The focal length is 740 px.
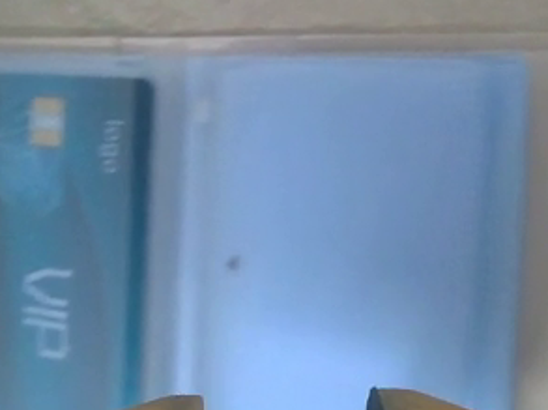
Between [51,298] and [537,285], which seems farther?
[51,298]

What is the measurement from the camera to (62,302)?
6.85 inches

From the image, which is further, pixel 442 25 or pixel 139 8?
pixel 139 8

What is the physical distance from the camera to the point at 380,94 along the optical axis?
14.4cm

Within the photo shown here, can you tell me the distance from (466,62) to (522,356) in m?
0.056

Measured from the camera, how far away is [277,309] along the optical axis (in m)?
0.154

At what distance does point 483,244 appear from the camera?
13.8 cm

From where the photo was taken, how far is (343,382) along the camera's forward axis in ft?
0.492

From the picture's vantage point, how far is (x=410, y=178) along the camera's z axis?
0.466 ft

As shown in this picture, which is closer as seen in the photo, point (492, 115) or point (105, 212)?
point (492, 115)

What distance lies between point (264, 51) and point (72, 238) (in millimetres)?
62

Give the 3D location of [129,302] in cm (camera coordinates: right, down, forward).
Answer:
(-3.2, 2.2, 16.7)

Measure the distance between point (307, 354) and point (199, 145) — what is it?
49mm

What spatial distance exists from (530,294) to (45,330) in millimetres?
110

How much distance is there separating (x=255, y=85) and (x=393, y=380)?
0.066 m

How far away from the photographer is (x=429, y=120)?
0.461ft

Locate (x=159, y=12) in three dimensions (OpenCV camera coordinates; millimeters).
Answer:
(-26, -44, 165)

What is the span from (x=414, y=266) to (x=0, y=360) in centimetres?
10.5

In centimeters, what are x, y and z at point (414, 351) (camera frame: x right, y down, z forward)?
(2.7, 2.8, 14.4)

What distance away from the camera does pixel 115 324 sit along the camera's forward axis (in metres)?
0.169

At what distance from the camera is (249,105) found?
6.06 inches
